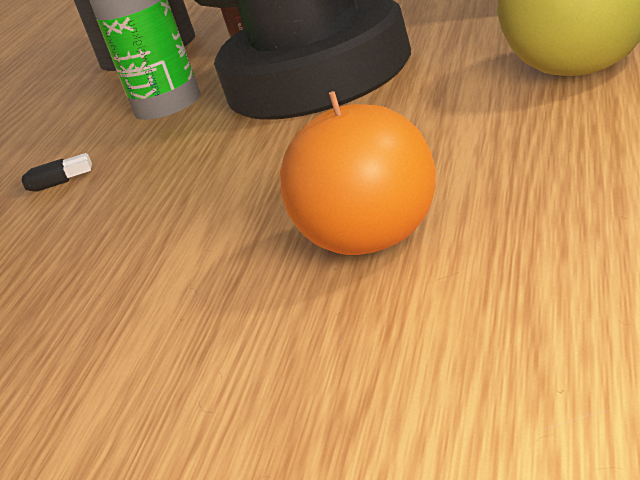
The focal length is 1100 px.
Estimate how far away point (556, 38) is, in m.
0.55
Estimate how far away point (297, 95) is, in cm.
63.7
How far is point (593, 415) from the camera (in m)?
0.34
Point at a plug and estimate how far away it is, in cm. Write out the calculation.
Location: (55, 172)
Endpoints: (23, 183), (90, 161)
Apparent size = sqrt((90 - 23)^2 + (183 - 161)^2) = 71 px
True size: about 4.2 cm
Depth = focal length * true size / apparent size = 1100 * 4.2 / 71 = 65.1 cm
